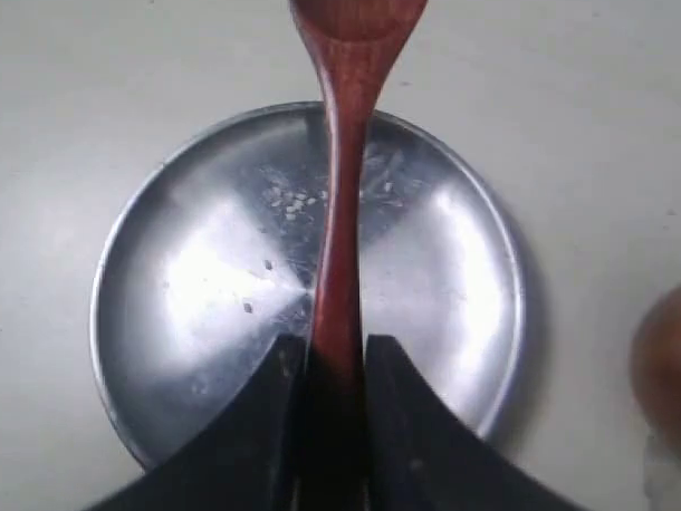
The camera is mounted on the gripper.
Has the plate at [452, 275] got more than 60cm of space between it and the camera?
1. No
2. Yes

1

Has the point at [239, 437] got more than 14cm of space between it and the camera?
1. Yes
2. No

2

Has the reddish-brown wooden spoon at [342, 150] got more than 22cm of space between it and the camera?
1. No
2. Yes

1

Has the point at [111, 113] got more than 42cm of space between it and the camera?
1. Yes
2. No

2

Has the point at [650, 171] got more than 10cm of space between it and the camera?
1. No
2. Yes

2

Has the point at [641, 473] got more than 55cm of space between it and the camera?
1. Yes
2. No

2

